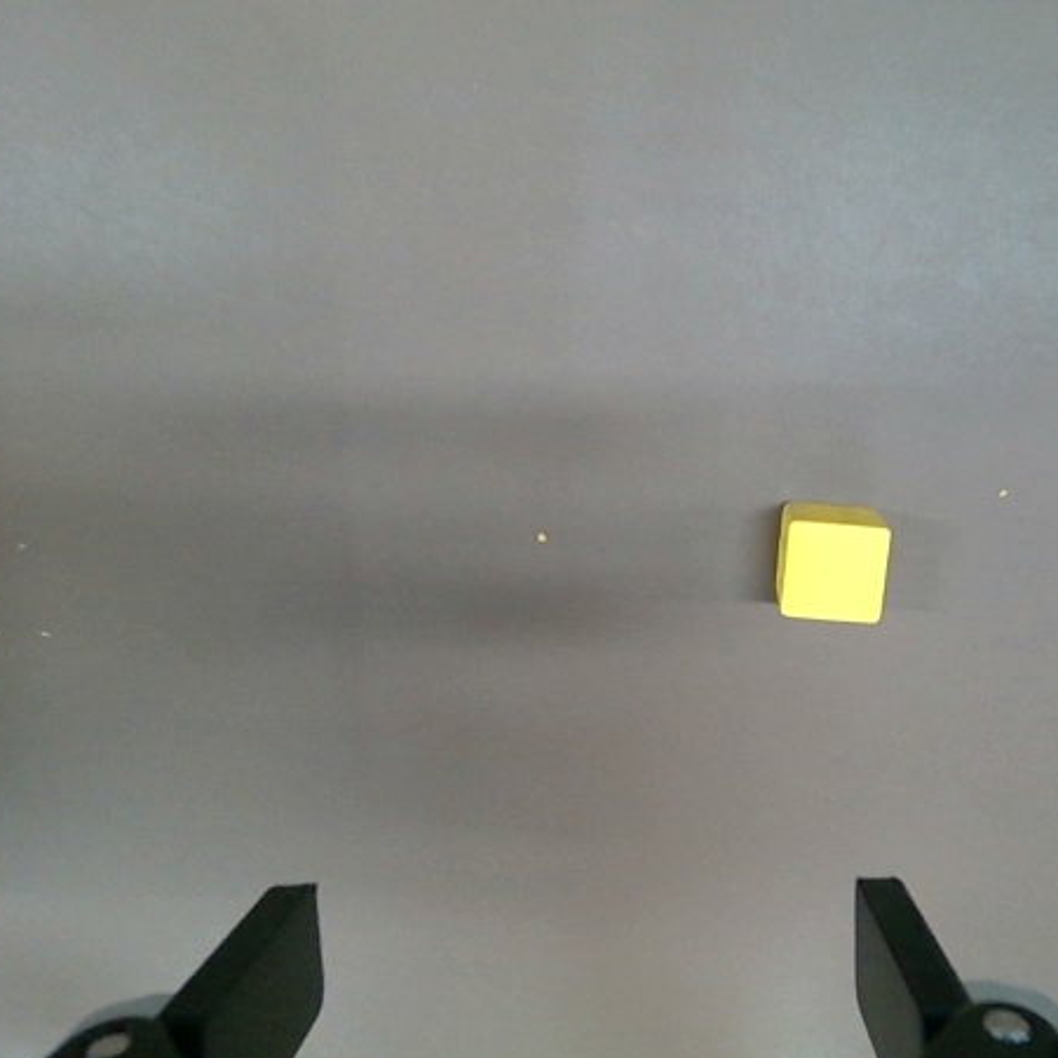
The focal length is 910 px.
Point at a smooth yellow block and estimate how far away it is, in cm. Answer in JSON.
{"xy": [833, 545], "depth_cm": 44.3}
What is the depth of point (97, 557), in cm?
53.5
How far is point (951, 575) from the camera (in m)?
0.489
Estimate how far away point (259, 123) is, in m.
0.460
